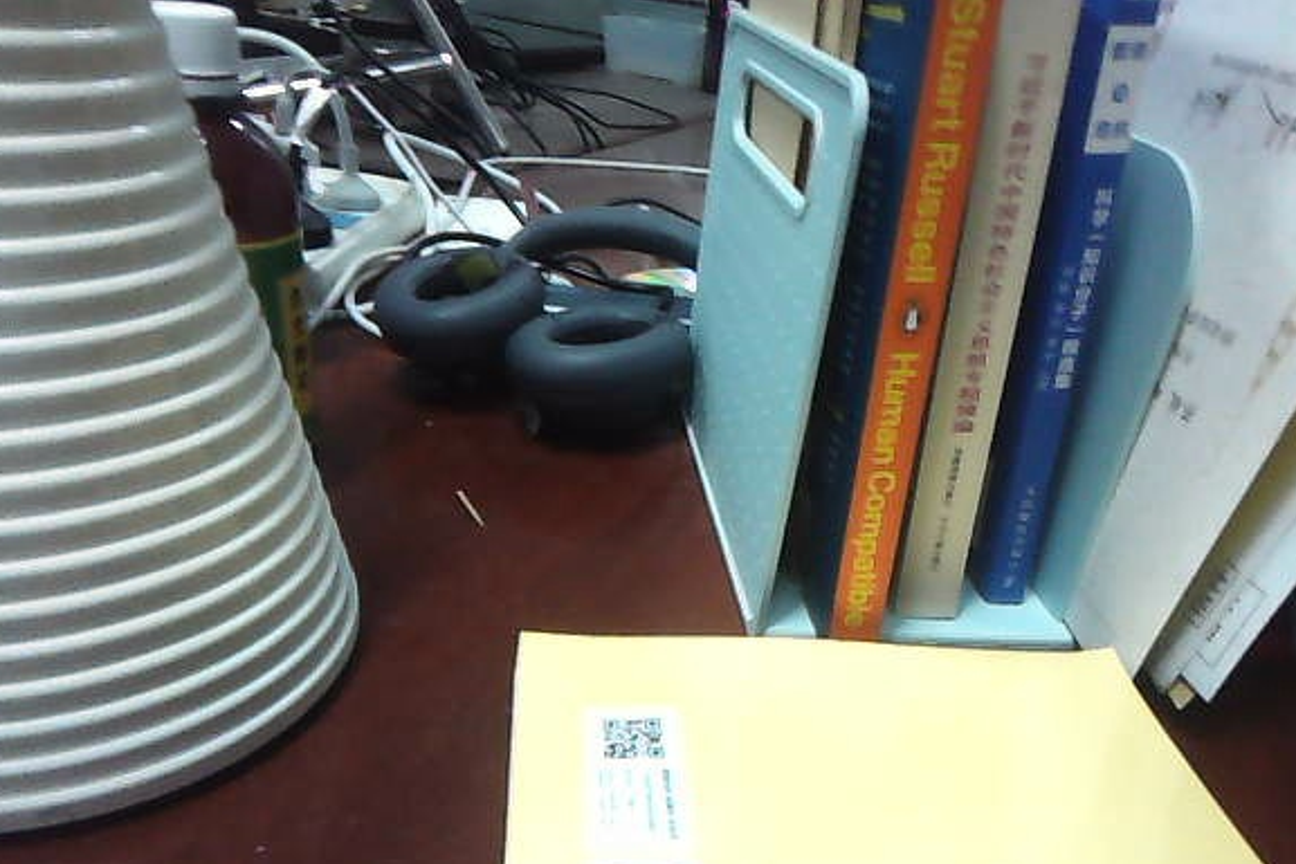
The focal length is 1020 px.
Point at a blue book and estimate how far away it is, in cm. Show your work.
Pixel: (1112, 32)
Opposite edges: (1026, 290), (1095, 304)
Apparent size = √((1095 - 1026)² + (304 - 290)²) = 70 px
Actual size ≈ 2.0 cm
Depth = focal length · actual size / apparent size = 1020 · 2.0 / 70 = 29.1 cm
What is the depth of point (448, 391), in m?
0.491
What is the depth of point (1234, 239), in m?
0.300
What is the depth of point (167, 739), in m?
0.257
